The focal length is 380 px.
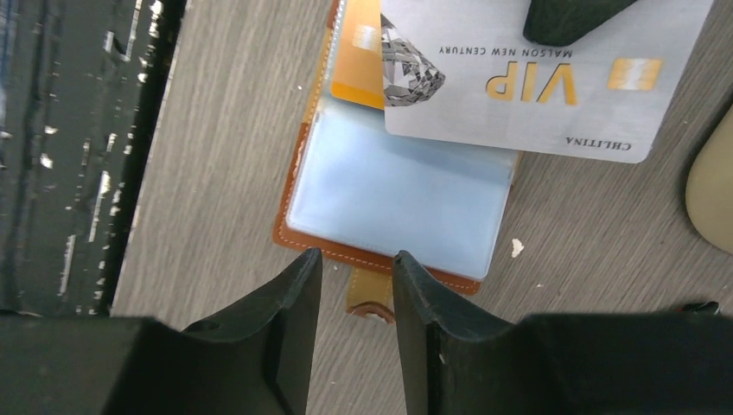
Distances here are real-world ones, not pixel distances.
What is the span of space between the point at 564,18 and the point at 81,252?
23.9cm

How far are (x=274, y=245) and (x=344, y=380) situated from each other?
0.310 feet

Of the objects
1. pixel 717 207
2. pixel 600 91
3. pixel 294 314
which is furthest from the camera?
pixel 717 207

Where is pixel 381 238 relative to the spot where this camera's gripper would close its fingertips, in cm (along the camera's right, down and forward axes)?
(1.2, -0.6, 3.0)

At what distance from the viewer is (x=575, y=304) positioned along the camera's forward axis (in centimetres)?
20.7

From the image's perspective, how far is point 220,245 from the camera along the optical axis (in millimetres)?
197

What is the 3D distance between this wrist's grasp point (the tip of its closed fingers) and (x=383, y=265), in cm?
4.4

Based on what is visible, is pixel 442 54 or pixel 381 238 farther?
pixel 381 238

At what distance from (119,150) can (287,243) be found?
9.3 cm

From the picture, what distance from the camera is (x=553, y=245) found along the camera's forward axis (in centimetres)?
19.6

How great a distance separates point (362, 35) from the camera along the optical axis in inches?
5.89

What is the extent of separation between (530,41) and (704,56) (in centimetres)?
12.5

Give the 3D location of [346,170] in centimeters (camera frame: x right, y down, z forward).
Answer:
(-0.7, -1.9, 16.8)

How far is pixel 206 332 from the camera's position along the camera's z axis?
2.75 inches

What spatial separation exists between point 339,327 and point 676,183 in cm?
19.0

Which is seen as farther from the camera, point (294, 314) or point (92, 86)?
point (92, 86)

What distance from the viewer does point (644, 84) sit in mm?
107

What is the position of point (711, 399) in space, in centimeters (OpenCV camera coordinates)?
(2.8, 1.5, 3.0)

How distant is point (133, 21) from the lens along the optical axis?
0.538 ft

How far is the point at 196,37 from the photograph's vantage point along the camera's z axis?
0.546ft

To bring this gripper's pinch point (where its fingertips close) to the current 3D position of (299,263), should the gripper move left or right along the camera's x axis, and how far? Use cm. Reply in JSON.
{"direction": "left", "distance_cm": 1.8}

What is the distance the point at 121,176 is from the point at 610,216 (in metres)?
0.249

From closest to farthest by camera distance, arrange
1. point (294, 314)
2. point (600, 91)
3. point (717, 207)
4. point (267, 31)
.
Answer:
point (294, 314), point (600, 91), point (267, 31), point (717, 207)

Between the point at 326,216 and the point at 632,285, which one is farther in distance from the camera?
the point at 632,285

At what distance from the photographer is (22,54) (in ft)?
0.549

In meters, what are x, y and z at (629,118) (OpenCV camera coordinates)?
(0.080, -0.028, 0.111)

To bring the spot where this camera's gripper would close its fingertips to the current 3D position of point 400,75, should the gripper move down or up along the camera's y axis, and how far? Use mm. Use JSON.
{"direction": "up", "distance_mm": 64}
